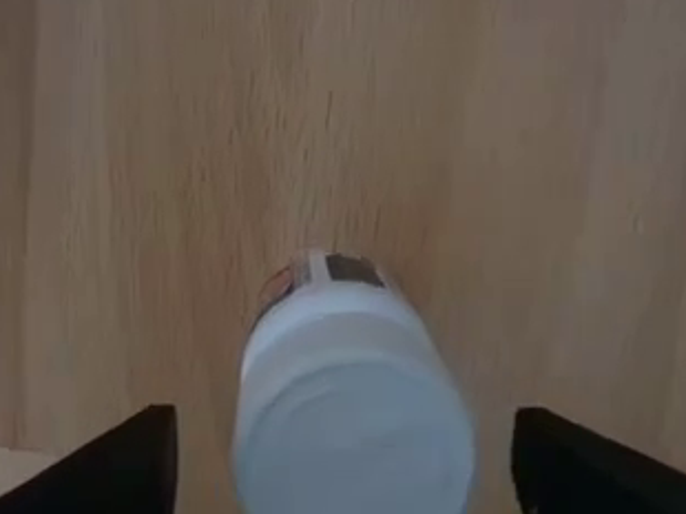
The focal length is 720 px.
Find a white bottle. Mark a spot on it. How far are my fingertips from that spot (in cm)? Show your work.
Where the fingertips would meet: pixel (361, 447), depth ~ 11.0 cm
White bottle: pixel (350, 455), depth ~ 9.4 cm
Ahead = object depth - fingertip depth = 9.4 - 11.0 = -1.6 cm
Right of the fingertips ~ -0.3 cm
Down from the fingertips ~ -0.2 cm
Total distance = sqrt(ahead**2 + right**2 + down**2) = sqrt((-1.6)**2 + (-0.3)**2 + (-0.2)**2) = 1.6 cm
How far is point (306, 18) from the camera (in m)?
0.14
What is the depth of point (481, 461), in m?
0.17
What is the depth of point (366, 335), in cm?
9.8
